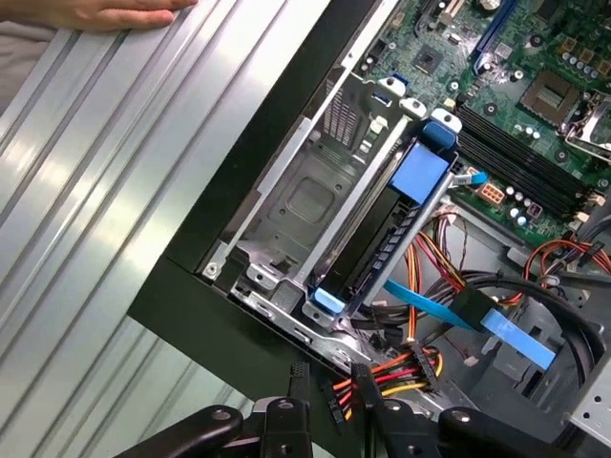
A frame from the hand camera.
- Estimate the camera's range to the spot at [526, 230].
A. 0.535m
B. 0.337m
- B. 0.337m
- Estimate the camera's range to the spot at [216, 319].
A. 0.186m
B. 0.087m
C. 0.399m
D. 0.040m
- A. 0.186m
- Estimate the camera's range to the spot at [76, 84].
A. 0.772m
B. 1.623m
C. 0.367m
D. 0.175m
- C. 0.367m
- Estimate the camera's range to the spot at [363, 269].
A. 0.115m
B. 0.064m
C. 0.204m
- C. 0.204m
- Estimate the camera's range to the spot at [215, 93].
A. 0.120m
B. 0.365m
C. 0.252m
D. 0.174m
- B. 0.365m
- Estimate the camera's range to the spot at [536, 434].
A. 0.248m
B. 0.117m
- A. 0.248m
